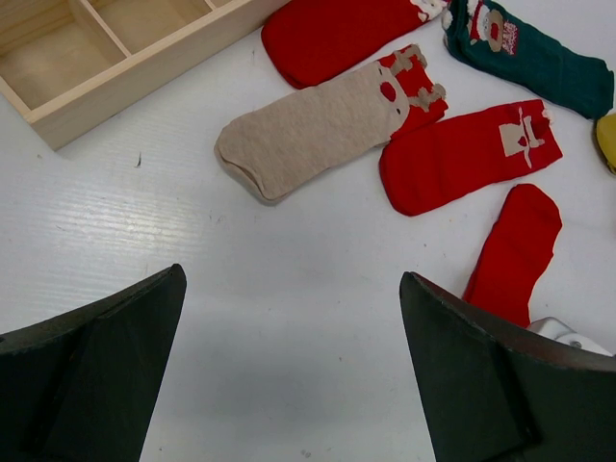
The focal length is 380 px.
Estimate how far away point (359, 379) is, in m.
0.346
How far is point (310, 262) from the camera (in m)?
0.344
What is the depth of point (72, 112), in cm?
26.1
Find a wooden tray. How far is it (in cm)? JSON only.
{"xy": [80, 60], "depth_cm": 29.6}
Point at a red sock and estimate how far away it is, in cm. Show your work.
Location: (456, 156)
Edge pixels: (454, 118), (479, 188)
Span in the image = √((479 − 454)² + (188 − 118)²) = 74 px
Physical span ≈ 8.0 cm
Depth = focal length × physical span / span in the image = 380 × 8.0 / 74 = 41.1 cm
